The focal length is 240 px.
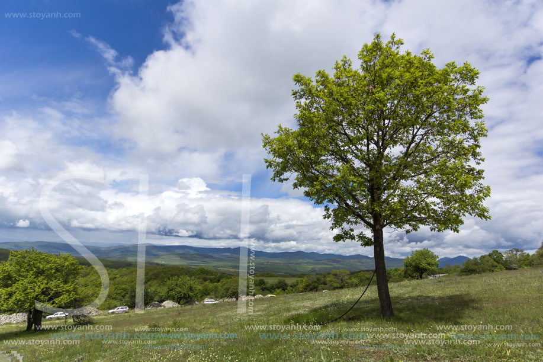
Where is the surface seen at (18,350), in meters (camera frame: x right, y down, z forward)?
(-17.00, 11.38, 16.00)

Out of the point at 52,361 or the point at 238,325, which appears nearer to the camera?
the point at 52,361

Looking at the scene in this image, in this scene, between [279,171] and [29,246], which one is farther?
[29,246]

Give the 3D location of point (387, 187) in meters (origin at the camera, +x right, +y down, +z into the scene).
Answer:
(6.10, 0.34, 12.50)

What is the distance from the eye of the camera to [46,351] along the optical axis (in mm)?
14531

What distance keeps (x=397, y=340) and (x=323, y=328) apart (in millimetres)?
4087

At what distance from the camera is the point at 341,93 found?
42.5 ft

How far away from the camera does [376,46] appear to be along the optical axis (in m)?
13.3

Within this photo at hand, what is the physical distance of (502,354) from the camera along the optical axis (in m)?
7.12

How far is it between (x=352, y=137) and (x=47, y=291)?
43.8 metres

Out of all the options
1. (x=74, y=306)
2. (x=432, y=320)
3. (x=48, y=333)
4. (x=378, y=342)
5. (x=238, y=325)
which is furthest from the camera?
(x=74, y=306)

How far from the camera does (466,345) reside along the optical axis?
8.11 metres

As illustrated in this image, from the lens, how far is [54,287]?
32406 millimetres

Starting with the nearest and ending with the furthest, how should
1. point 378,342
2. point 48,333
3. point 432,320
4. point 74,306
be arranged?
point 378,342 → point 432,320 → point 48,333 → point 74,306

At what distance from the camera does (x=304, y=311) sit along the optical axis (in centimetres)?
1934

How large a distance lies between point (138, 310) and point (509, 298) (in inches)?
2577

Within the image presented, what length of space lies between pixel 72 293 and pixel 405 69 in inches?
1782

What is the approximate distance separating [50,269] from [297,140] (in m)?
41.4

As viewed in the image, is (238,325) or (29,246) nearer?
(238,325)

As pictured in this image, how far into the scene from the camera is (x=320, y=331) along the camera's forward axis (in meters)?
11.7

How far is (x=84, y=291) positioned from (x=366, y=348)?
43.2 meters

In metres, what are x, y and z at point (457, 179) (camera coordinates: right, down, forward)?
(8.39, -0.08, 10.74)

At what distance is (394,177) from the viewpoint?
41.9ft
